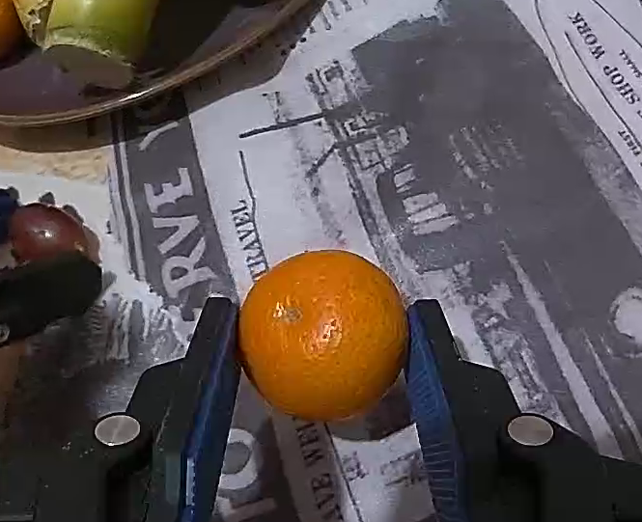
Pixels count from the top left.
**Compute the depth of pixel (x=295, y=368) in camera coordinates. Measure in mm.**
106

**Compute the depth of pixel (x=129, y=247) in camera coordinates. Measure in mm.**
172

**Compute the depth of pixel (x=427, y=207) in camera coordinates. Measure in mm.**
157

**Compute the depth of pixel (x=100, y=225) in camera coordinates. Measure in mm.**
176

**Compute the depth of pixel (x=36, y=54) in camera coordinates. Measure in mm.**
217

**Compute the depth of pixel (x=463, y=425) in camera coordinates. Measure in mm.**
85

